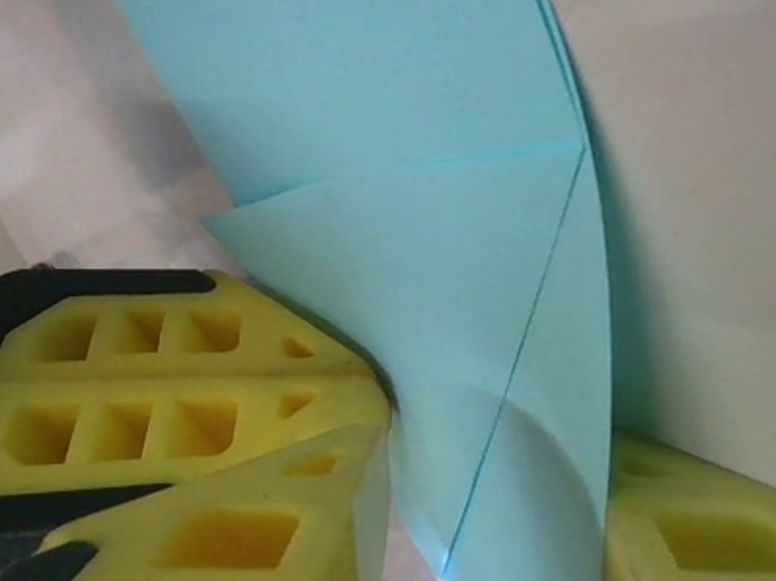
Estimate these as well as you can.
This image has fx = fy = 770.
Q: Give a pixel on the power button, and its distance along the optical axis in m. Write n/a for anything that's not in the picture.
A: n/a
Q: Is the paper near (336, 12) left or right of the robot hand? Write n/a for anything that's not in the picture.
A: Looks like left.
